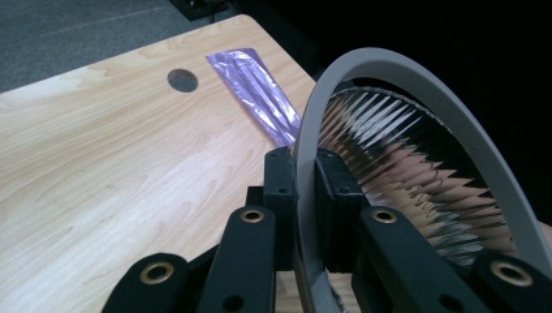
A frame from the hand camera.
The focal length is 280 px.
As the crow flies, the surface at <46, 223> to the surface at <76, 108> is 6.0 inches.
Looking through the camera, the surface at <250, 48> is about 22.3 inches away.
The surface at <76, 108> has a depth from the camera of 14.7 inches.
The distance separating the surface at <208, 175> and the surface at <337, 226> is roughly 13.7 inches.
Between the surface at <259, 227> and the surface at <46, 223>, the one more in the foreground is the surface at <259, 227>.
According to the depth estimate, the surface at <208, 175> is 16.1 inches from the camera.
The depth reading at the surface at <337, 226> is 3.1 inches.
